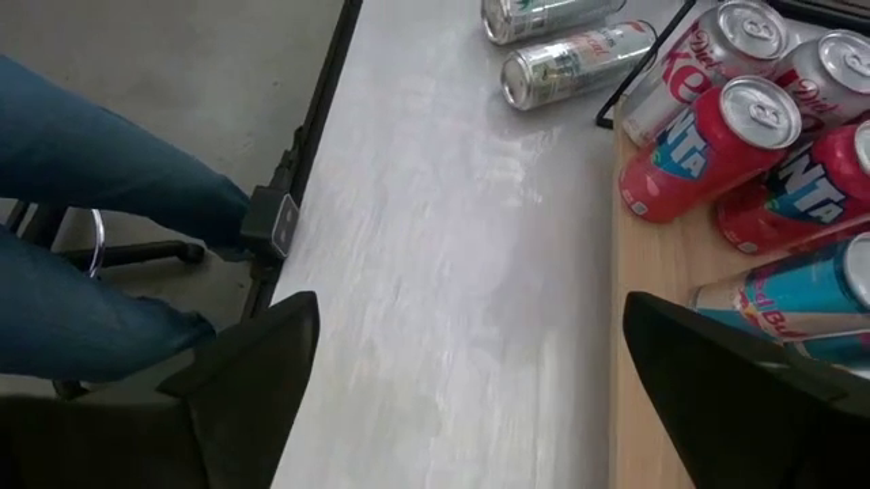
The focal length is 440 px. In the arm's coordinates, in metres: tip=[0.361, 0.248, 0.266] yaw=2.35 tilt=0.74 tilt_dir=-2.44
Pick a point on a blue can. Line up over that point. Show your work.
Blue can: pixel (798, 299)
Where the gripper would land: (422, 390)
Offset right in the image ≈ 0.224 m
Offset up in the image ≈ 0.046 m
Image right, in the arm's axes = (cos(yaw), sin(yaw)) = (cos(2.35), sin(2.35)) = (-0.703, 0.711)
Image up, in the arm's axes = (-sin(yaw), cos(yaw)) = (-0.711, -0.703)
Move = offset right * image right + offset up * image up = 0.224 * (-0.703, 0.711) + 0.046 * (-0.711, -0.703) = (-0.190, 0.127) m
Goal = tip + move = (0.361, 0.248) + (-0.190, 0.127) = (0.171, 0.375) m
Distance to move = sqrt((-0.190)^2 + 0.127^2) = 0.229 m
Already lined up (within 0.02 m)? 0.229 >= 0.02, so no
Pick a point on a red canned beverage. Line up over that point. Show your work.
Red canned beverage: pixel (726, 140)
Where the gripper would land: (422, 390)
Offset right in the image ≈ 0.182 m
Offset up in the image ≈ 0.140 m
Image right, in the arm's axes = (cos(yaw), sin(yaw)) = (cos(2.35), sin(2.35)) = (-0.703, 0.711)
Image up, in the arm's axes = (-sin(yaw), cos(yaw)) = (-0.711, -0.703)
Move = offset right * image right + offset up * image up = 0.182 * (-0.703, 0.711) + 0.140 * (-0.711, -0.703) = (-0.227, 0.031) m
Goal = tip + move = (0.361, 0.248) + (-0.227, 0.031) = (0.134, 0.279) m
Distance to move = sqrt((-0.227)^2 + 0.031^2) = 0.229 m
Already lined up (within 0.02 m)? 0.229 >= 0.02, so no
